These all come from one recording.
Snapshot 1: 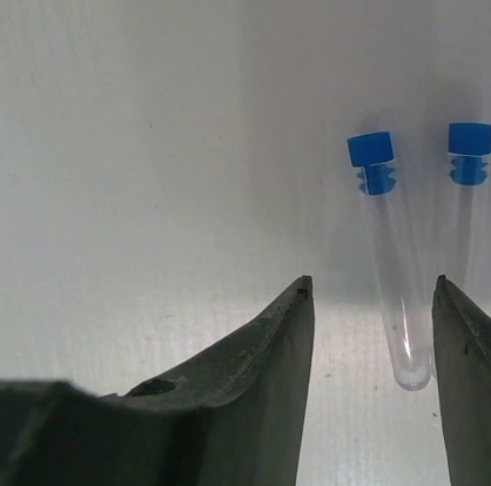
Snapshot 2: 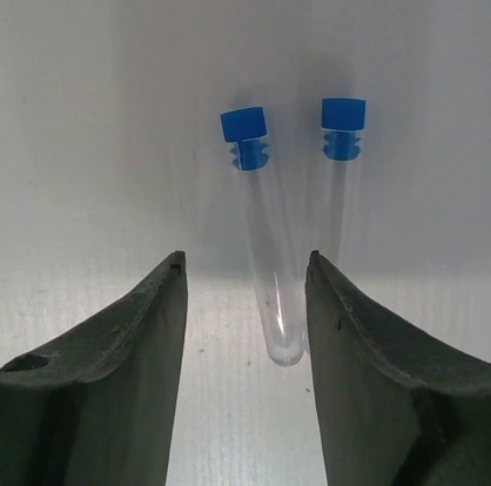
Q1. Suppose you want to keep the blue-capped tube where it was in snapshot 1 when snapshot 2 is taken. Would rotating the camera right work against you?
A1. yes

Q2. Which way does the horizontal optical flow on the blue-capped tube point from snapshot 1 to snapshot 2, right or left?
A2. left

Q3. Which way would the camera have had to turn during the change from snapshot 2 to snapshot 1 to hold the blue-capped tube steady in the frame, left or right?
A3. right

